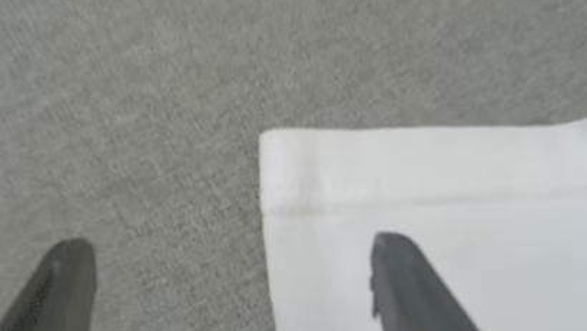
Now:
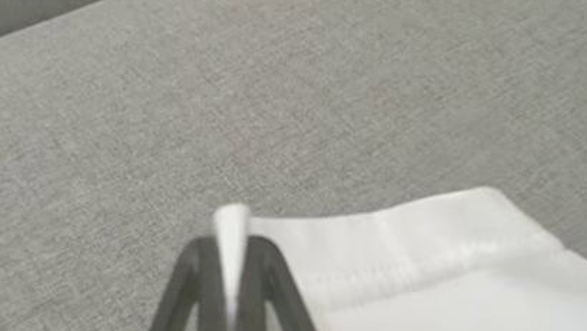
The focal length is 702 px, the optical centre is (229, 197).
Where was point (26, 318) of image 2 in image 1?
[96, 201]
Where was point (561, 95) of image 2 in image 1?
out of view
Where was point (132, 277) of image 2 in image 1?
[233, 156]
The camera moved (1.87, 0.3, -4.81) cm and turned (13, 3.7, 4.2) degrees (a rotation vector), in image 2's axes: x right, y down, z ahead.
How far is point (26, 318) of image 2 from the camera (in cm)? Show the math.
In image 1: (96, 201)
Lens distortion: small
Without the rotation = (96, 201) rotated by (-13, -3.7, -4.2) degrees = (50, 377)
Disparity in y = 377 − 318 = 59 px
Pixels from centre = 377 − 197 = 180 px
Depth = (focal length × move down − pixels from centre × move ahead) ÷ disparity = (702 × 0.3 − 180 × (-4.81)) ÷ 59 = (210.6 − (-865.8)) ÷ 59 = 1076.4 ÷ 59 = 18.2 cm
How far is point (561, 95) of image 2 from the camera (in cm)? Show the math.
In image 1: out of view, so can't triangulate
Estimated depth ≈ 24.3 cm
